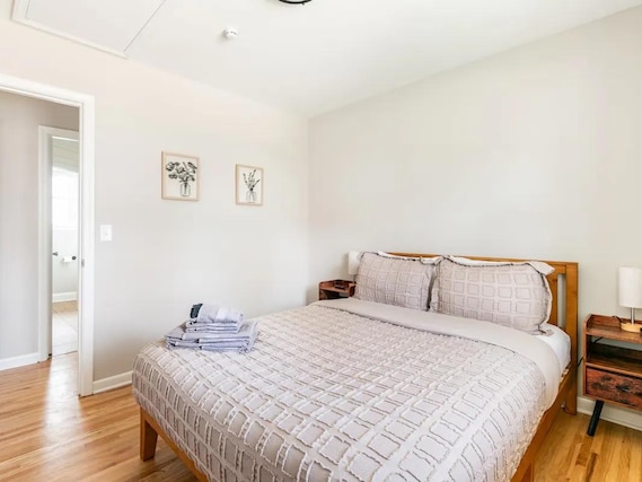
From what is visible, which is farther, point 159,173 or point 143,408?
point 159,173

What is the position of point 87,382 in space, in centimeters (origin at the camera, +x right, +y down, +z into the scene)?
(-168, 101, 244)

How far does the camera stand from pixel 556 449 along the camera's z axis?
1.83 meters

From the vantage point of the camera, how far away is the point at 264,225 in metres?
3.56

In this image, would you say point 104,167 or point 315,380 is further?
point 104,167

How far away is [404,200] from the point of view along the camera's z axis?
307cm

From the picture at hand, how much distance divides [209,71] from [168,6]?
82cm

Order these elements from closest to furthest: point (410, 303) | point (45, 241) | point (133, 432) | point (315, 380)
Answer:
1. point (315, 380)
2. point (133, 432)
3. point (410, 303)
4. point (45, 241)

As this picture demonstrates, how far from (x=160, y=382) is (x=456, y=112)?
8.98 ft

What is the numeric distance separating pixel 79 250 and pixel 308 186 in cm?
232

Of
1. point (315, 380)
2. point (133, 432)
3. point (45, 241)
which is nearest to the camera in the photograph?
point (315, 380)

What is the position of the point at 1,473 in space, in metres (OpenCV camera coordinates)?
(-1.54, 1.12, 1.64)

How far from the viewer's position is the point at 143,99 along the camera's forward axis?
2691 mm

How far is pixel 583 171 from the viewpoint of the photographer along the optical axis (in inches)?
85.0

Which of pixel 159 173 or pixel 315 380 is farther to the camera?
pixel 159 173

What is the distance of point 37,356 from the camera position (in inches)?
121

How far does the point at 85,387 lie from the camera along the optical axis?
244 centimetres

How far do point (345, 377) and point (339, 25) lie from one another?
208cm

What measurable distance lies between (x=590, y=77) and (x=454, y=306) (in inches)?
66.6

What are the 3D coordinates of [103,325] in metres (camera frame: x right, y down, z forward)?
(-1.62, 0.63, 2.53)

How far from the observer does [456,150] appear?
107 inches

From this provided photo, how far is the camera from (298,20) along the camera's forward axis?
83.4 inches

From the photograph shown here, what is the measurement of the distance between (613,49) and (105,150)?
345 centimetres
